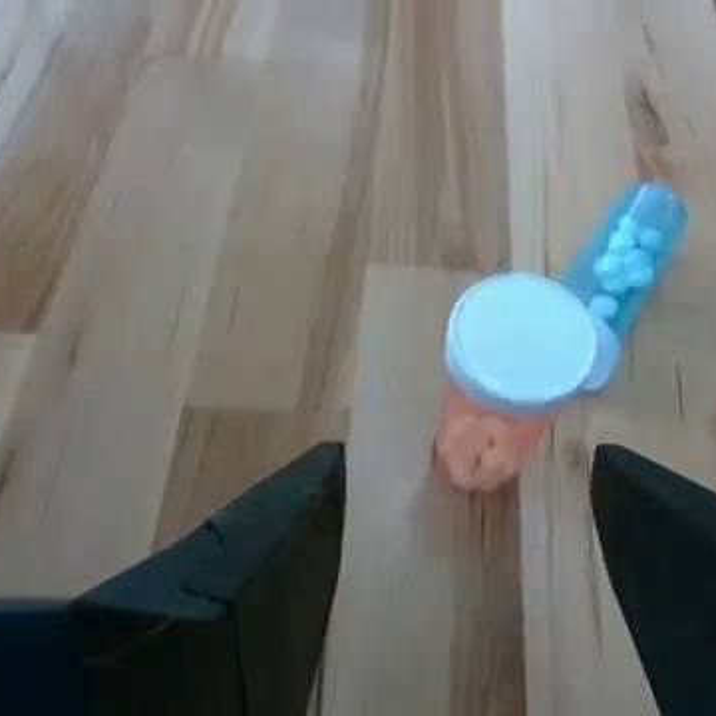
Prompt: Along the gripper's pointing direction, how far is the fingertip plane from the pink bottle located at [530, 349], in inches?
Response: ~0.4 inches.

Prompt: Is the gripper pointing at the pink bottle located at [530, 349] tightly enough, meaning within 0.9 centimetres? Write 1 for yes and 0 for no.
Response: 0

